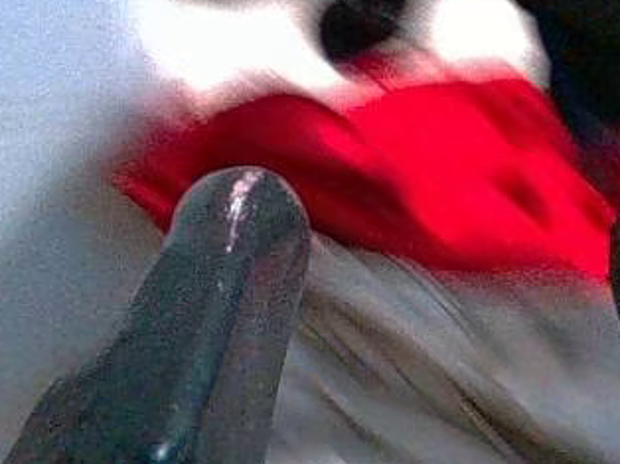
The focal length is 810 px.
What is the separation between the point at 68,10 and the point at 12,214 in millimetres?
92

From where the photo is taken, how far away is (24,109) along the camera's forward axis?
334 millimetres

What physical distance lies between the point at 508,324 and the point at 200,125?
0.15m

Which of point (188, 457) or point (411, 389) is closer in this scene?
point (188, 457)

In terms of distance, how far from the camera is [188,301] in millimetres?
71

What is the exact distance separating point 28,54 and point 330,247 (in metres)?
0.14

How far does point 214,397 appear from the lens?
65 mm

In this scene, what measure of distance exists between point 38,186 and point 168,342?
0.31 meters

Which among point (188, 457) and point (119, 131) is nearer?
point (188, 457)

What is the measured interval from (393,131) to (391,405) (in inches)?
5.40

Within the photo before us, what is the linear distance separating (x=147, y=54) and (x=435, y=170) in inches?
5.41

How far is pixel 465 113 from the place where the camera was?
42.2 cm

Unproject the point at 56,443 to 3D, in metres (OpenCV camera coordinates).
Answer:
(-0.018, 0.015, 0.062)

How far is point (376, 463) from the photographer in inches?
11.43

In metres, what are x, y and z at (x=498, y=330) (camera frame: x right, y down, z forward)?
(0.068, 0.035, 0.288)

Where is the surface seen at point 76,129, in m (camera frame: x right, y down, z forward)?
(-0.098, -0.044, 0.347)

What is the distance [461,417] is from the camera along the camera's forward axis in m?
0.28

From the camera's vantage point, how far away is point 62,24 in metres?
0.32

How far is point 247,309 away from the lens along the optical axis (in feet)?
0.24

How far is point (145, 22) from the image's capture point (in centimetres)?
33.5
